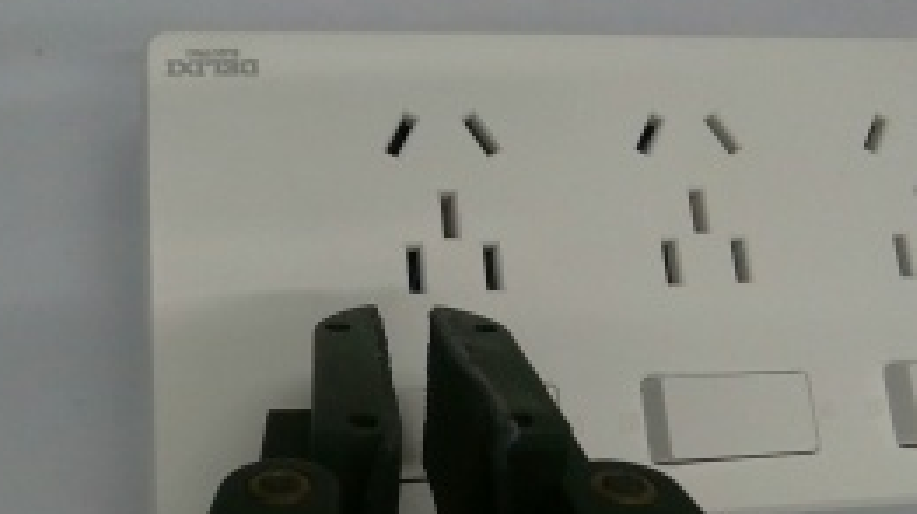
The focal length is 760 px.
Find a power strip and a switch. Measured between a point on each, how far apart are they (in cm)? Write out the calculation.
Power strip: pixel (764, 225), depth ~ 12.9 cm
Switch: pixel (722, 414), depth ~ 12.0 cm
Gap in the image plane ~ 3.4 cm
Depth gap = 12.9 - 12.0 = 0.9 cm
Straight-line distance = sqrt(gap in the image plane**2 + depth gap**2) = sqrt(3.4**2 + 0.9**2) = 3.5 cm
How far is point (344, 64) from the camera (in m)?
0.125
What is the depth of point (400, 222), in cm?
12.1
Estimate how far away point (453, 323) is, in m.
0.093
